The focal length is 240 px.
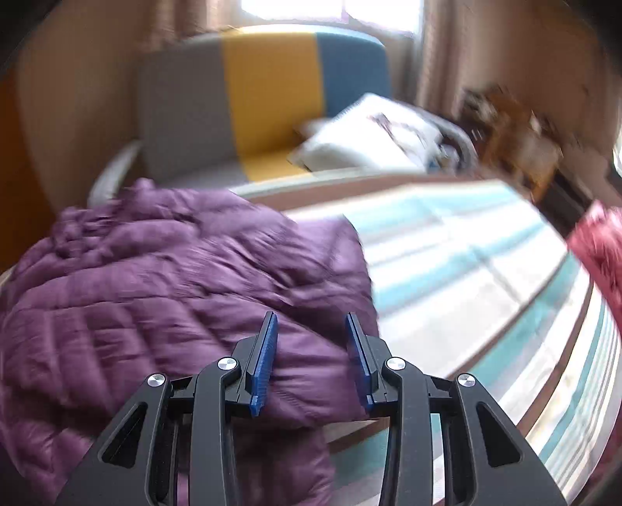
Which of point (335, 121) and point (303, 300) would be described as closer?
point (303, 300)

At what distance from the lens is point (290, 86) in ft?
2.36

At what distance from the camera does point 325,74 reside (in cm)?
74.4

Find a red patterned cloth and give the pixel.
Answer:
[599,249]

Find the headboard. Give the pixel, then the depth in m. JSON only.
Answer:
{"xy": [272, 97], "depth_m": 0.721}

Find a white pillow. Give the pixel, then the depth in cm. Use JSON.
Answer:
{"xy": [369, 132], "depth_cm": 57.0}

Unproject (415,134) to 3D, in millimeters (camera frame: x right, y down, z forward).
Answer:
(333, -400, 623)

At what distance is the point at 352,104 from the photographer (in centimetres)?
86.1

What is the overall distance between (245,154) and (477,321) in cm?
86.5

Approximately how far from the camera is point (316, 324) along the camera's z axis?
14.8 centimetres

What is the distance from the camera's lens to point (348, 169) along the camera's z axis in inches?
20.50

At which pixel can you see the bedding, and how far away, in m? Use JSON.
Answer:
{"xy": [467, 273], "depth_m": 0.223}

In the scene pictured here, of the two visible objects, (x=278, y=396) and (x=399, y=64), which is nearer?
(x=278, y=396)

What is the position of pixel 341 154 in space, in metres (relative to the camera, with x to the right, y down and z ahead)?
(0.076, -0.257, 0.529)

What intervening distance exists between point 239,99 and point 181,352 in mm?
847

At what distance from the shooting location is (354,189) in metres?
0.31

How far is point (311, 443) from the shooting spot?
0.355 ft

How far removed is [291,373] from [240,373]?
44mm

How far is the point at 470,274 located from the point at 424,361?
124 mm

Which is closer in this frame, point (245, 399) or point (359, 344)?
point (245, 399)

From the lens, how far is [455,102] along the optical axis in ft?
3.23
